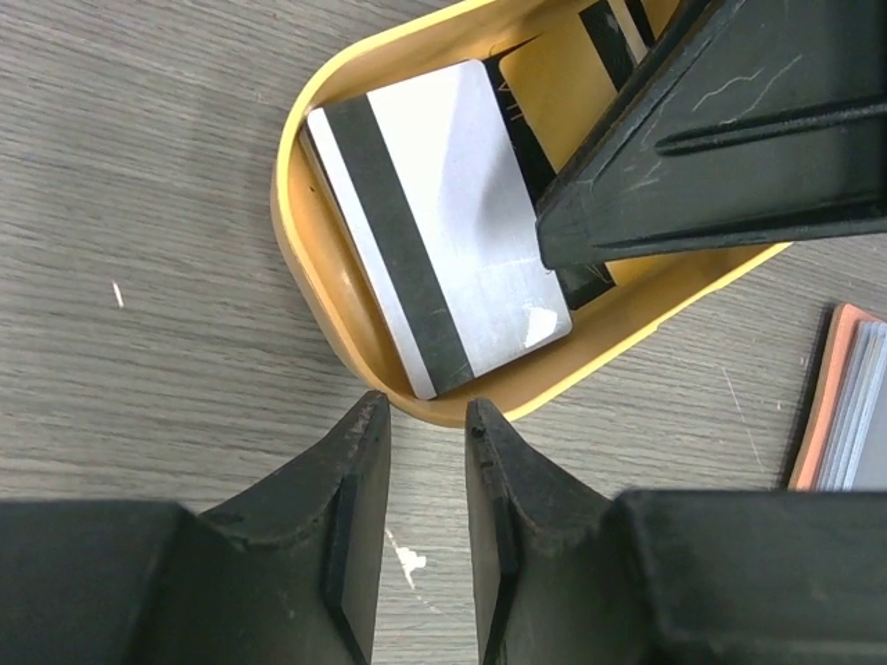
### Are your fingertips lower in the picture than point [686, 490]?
no

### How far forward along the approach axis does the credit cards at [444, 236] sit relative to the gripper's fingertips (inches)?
1.9

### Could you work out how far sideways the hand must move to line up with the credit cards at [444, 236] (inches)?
0.2 right

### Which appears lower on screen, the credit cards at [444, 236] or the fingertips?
the fingertips

